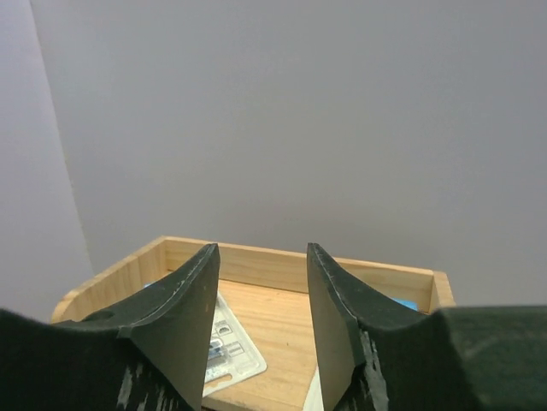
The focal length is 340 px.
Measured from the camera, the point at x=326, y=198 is 0.506 m away.
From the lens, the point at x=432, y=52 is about 0.409 m away.
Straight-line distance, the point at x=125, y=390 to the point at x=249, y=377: 0.285 m.
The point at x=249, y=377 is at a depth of 0.317 m.
